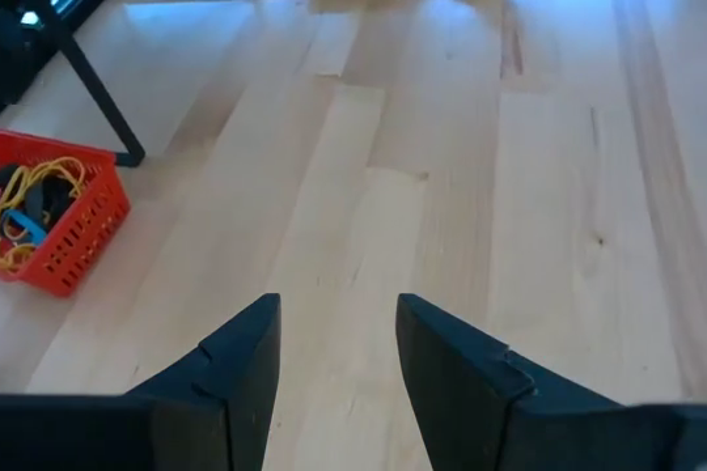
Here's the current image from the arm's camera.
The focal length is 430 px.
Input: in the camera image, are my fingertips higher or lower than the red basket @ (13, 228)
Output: In the camera image, the fingertips appear lower than the red basket @ (13, 228).
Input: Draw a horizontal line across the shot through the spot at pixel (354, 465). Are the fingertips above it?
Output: Yes.
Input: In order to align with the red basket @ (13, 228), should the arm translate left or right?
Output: Easy: left.
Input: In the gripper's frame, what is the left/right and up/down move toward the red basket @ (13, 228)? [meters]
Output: It's 0.237 meters to the left and 0.050 meters down.
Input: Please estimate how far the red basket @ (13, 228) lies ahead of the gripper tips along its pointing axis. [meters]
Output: Close to 0.220 meters.
